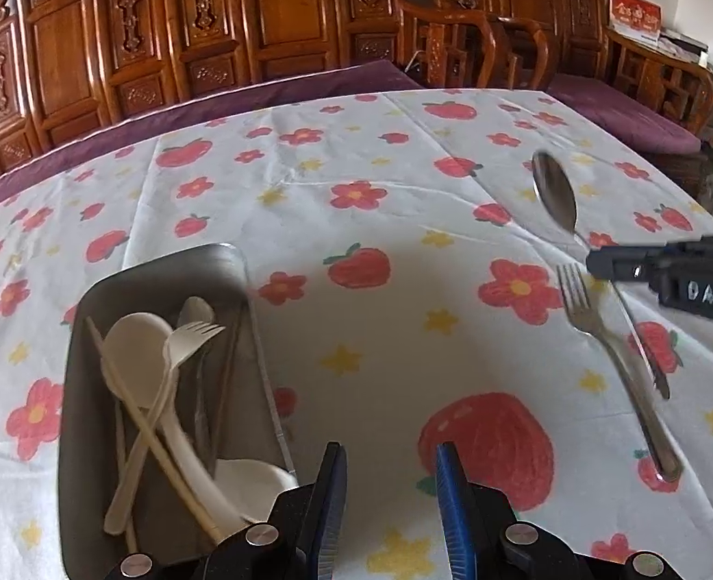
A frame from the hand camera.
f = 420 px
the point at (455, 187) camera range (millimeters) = 414
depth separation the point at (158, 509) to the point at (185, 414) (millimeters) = 45
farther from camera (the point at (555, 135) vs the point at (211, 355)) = point at (555, 135)
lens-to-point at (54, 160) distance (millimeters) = 922
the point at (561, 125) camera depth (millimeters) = 570
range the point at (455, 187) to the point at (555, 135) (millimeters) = 250
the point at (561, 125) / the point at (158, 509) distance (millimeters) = 686
